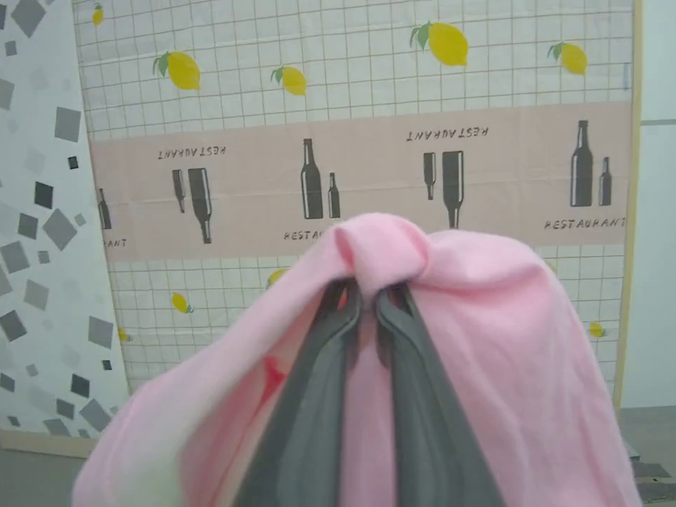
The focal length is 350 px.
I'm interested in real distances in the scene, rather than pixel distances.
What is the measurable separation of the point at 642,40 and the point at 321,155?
28.11 inches

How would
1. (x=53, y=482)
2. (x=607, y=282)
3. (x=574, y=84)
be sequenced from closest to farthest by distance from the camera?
(x=574, y=84) < (x=607, y=282) < (x=53, y=482)

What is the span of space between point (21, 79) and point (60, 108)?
5.13 inches

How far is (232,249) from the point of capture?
2.798 feet

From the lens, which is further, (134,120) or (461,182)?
(134,120)

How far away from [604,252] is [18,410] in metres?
1.692

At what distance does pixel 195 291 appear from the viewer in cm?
89.0

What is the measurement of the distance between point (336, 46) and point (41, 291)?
1.005 metres

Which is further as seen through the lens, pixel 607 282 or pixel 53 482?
pixel 53 482

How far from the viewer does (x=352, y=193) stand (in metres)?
0.785

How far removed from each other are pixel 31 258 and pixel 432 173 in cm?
107.3

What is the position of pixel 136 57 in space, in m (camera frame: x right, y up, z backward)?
(-0.469, 0.458, -0.791)

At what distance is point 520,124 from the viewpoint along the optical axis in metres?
0.709

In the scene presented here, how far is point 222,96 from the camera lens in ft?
2.570

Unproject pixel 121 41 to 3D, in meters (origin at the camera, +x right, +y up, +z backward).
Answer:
(-0.506, 0.496, -0.787)

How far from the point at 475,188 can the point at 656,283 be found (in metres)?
0.595

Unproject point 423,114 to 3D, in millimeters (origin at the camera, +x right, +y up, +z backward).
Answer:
(185, 303, -733)

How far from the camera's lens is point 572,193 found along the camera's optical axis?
71.9 cm

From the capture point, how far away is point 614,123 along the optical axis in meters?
0.682

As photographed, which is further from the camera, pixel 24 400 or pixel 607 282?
pixel 24 400

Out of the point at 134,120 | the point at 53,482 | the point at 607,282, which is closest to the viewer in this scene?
the point at 607,282

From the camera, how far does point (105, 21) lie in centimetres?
78.3

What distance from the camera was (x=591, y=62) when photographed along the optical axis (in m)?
0.669
